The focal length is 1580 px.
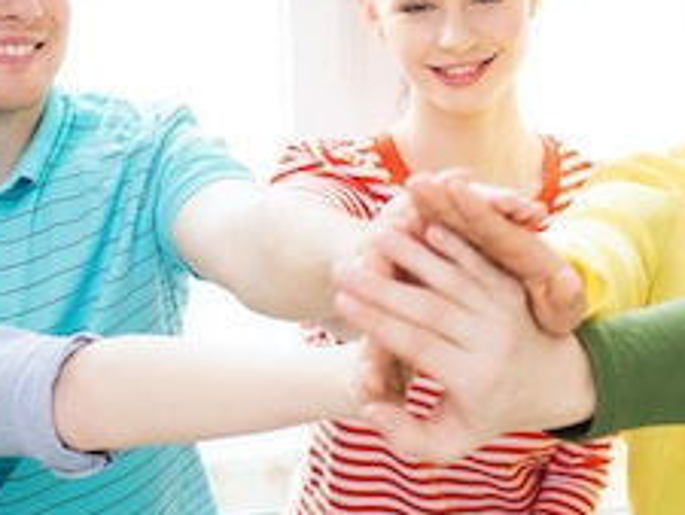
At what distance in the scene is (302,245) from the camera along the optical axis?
1.50 meters

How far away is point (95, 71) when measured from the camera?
229 centimetres

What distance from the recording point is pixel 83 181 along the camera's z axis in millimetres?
1750

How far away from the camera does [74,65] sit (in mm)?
2284

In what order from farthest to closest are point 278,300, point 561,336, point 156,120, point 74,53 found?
point 74,53, point 156,120, point 278,300, point 561,336

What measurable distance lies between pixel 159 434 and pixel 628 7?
122cm

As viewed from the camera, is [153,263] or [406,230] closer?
[406,230]

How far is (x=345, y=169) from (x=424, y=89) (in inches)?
5.1

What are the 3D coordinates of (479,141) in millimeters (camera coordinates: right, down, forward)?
(161, -136, 1848)

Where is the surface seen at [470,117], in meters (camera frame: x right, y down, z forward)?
(0.15, -0.16, 1.84)

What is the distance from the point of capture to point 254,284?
156 centimetres

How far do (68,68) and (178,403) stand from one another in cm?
96

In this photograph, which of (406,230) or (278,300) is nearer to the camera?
(406,230)

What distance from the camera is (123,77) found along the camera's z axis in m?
2.31

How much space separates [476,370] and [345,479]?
710mm

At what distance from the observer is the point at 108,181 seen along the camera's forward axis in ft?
5.74

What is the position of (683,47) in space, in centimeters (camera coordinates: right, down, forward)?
(53, -33, 241)

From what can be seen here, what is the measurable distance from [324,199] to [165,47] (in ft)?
2.06

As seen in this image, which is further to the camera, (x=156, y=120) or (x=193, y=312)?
(x=193, y=312)

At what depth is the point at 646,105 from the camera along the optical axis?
2424 mm

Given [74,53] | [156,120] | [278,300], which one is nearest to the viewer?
[278,300]

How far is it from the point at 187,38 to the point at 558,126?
1.90ft

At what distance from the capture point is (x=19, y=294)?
1717 millimetres
